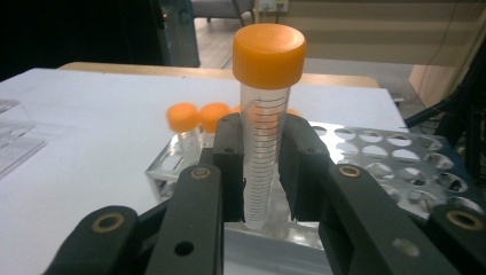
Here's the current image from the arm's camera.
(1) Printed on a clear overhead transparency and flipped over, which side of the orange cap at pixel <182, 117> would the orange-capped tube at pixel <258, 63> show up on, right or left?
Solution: left
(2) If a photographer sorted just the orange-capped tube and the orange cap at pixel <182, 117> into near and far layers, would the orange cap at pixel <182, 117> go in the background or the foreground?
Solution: the background
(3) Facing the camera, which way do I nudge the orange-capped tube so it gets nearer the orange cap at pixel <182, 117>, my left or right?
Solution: right
